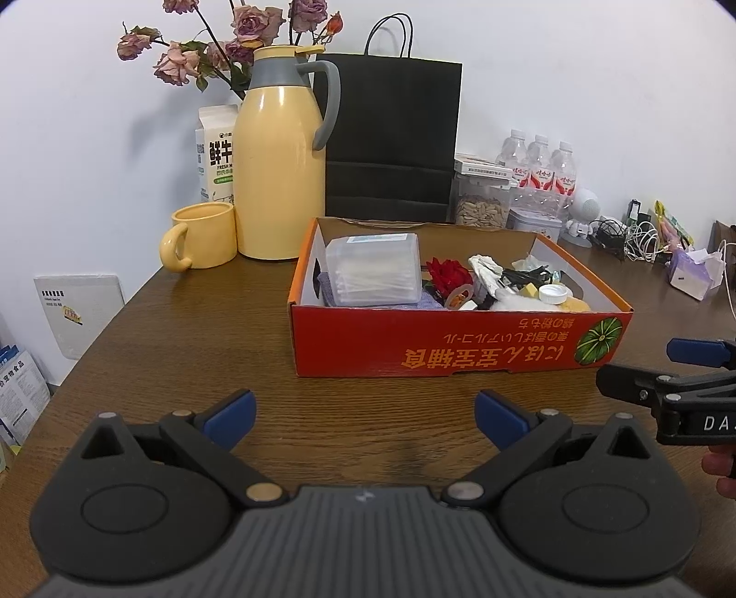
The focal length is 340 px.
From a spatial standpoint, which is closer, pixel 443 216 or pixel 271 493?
pixel 271 493

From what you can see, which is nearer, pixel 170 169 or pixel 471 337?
pixel 471 337

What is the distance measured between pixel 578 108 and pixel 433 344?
740mm

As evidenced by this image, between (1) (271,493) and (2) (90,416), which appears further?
(2) (90,416)

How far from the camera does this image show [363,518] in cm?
5.2

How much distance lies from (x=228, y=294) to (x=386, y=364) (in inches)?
9.18

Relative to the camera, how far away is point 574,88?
56.5cm

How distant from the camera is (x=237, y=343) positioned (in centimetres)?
31.9

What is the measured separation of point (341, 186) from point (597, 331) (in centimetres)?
47.2

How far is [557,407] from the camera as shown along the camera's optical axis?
258 mm

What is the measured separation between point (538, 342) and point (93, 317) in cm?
113.6

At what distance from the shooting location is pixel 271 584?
1.42 inches

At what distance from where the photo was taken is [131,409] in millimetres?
232

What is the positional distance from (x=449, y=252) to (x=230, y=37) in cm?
62.9

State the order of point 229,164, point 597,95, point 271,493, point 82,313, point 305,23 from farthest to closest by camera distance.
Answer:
1. point 82,313
2. point 597,95
3. point 229,164
4. point 305,23
5. point 271,493

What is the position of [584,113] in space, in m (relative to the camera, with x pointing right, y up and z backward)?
(0.518, 0.459, -0.594)

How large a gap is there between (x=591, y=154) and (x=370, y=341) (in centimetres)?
77.7

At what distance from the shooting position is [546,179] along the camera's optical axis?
0.633m

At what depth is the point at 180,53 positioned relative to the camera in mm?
346

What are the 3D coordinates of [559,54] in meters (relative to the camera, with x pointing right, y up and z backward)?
(0.437, 0.572, -0.526)

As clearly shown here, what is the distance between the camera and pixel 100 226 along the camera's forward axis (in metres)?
0.692

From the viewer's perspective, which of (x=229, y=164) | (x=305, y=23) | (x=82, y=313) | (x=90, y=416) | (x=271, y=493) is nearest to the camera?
(x=271, y=493)

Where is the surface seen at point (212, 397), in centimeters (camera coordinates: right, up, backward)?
(-12.6, -7.4, -25.7)
